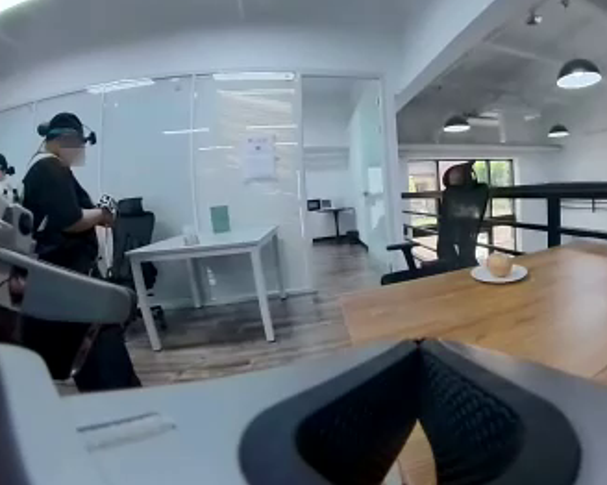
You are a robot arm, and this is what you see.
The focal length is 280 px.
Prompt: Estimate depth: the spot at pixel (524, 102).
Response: around 14.0 feet

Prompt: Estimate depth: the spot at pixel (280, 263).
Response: around 9.9 feet

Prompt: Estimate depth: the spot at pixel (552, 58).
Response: around 9.0 feet

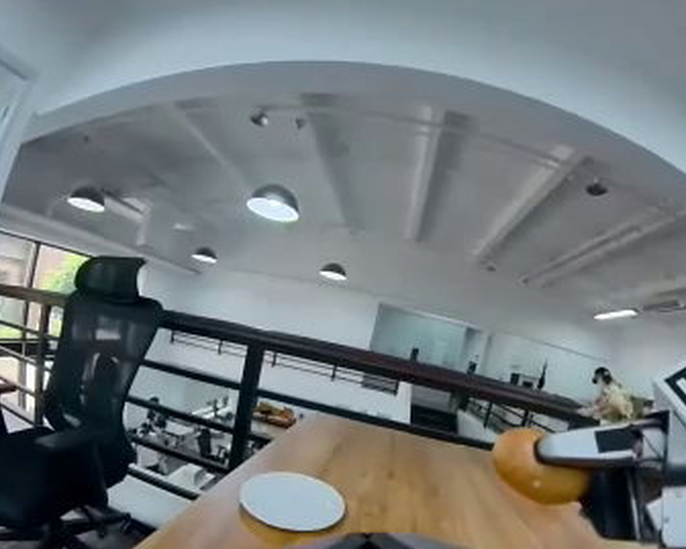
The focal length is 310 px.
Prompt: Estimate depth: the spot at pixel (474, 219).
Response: around 16.5 feet

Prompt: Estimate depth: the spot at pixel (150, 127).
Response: around 12.8 feet

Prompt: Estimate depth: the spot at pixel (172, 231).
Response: around 17.5 feet

